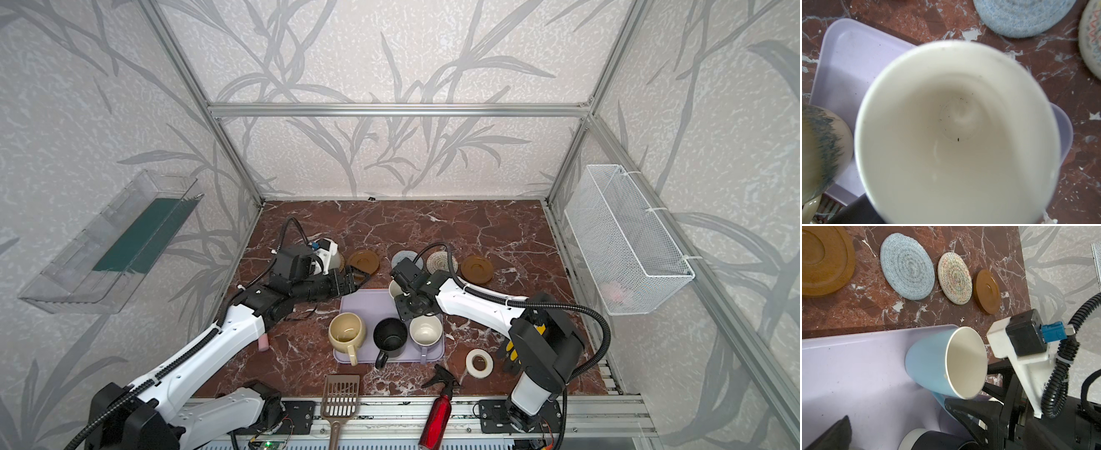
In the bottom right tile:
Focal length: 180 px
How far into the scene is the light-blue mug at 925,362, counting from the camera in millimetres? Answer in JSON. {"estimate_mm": 230}
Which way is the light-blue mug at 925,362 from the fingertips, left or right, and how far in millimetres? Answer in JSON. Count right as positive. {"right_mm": -12}
